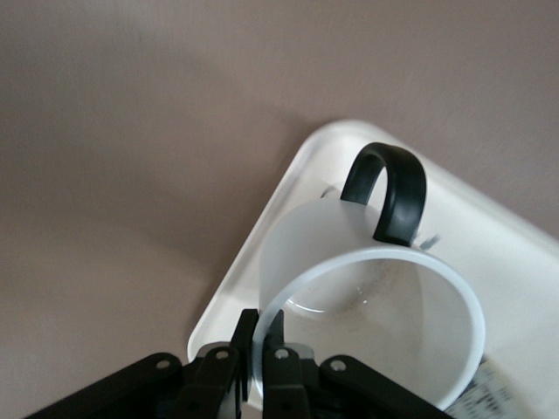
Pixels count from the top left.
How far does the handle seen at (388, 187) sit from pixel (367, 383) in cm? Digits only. 6.9
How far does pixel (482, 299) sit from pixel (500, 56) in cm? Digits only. 16.3
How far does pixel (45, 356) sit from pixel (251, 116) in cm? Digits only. 24.6
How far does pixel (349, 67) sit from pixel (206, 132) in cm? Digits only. 9.7
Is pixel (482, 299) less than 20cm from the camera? No
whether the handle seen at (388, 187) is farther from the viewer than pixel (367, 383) Yes
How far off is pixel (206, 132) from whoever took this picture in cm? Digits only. 21.5
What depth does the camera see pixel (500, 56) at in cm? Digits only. 20.0
